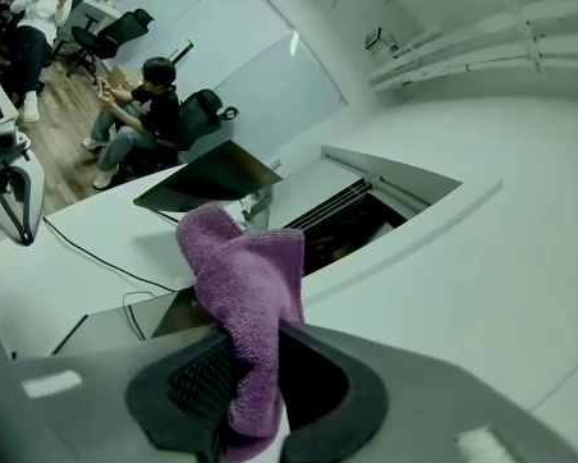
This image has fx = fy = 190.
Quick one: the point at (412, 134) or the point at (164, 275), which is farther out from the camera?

point at (412, 134)

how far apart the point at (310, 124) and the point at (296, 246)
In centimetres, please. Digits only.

272.9

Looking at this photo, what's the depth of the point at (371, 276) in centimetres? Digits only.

56.3

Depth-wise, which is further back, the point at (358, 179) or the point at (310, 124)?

point at (310, 124)

